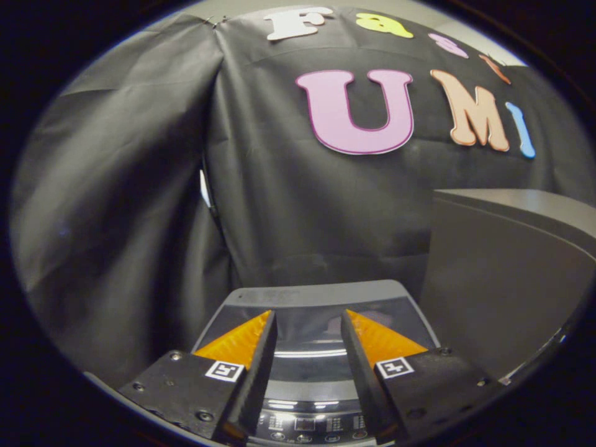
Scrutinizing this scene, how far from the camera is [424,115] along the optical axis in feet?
1.241

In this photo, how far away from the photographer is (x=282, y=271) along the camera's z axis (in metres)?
0.562

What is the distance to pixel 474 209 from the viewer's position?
18.0cm

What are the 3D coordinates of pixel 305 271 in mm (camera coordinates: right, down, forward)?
(19, 156, 561)

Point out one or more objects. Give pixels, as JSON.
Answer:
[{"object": "washing machine", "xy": [314, 298]}]

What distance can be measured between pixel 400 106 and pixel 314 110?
0.722 feet

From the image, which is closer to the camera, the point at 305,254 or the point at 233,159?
the point at 233,159

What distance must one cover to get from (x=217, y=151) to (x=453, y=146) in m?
0.626

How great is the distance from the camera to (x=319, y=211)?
0.518 metres

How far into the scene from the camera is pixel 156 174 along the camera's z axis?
31.9 centimetres

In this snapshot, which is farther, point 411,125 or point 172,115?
point 411,125

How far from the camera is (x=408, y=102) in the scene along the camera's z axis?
1.217ft

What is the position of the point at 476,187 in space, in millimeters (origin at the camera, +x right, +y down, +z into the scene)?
(520, -133, 417)

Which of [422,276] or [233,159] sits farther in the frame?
[422,276]

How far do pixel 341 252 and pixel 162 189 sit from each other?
0.473m

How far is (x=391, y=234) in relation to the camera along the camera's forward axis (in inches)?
20.02

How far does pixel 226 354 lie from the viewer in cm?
7.8

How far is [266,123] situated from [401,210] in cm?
43.9
